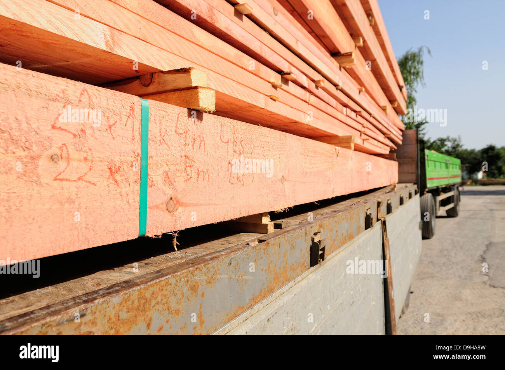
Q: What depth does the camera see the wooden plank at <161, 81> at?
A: Its depth is about 78.4 cm.
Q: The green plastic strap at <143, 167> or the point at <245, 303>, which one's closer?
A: The green plastic strap at <143, 167> is closest.
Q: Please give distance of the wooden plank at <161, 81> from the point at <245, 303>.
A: Looks like 42.1 cm.
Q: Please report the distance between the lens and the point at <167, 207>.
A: Close to 72.7 cm.
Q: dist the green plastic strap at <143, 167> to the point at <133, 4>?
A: I'd say 27.5 cm.
